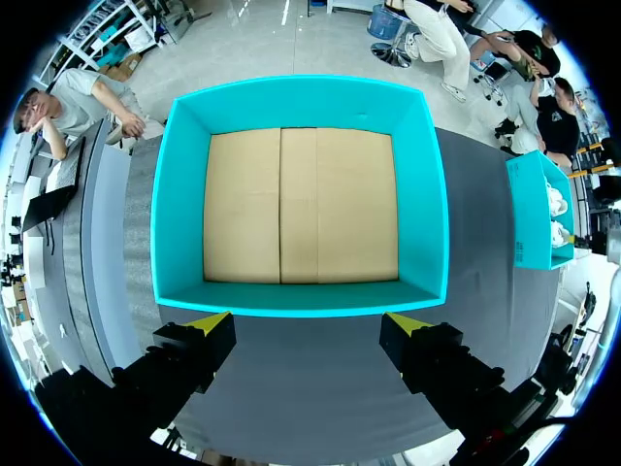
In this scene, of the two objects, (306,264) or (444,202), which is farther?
(306,264)

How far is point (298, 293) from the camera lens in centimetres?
27.9

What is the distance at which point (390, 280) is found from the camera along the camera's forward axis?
34.2 centimetres

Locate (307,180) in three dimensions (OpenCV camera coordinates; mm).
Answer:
(-3, -99, 343)

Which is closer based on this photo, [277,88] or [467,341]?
[277,88]

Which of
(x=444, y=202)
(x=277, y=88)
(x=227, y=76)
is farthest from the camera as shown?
(x=227, y=76)

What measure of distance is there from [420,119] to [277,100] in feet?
0.698

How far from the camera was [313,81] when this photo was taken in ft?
0.704

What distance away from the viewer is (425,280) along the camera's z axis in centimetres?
25.0

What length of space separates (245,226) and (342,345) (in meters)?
0.279

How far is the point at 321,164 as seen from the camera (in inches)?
13.51

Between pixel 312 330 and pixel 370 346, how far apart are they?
11.9 cm

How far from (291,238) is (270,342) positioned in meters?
0.199

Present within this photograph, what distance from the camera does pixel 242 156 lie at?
0.341 metres

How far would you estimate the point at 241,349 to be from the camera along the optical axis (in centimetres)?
34.4

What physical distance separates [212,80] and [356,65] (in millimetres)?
1019

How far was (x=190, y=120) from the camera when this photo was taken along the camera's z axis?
258 mm

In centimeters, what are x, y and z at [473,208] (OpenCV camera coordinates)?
(37.2, -6.7, 34.8)

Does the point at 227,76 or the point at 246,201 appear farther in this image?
the point at 227,76

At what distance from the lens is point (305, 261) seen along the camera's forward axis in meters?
0.341

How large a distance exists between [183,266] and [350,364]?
0.351 meters

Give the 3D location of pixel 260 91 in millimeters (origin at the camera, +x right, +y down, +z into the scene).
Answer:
(-69, -208, 232)

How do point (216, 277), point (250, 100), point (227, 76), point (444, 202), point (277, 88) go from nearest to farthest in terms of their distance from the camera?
point (444, 202)
point (277, 88)
point (250, 100)
point (216, 277)
point (227, 76)
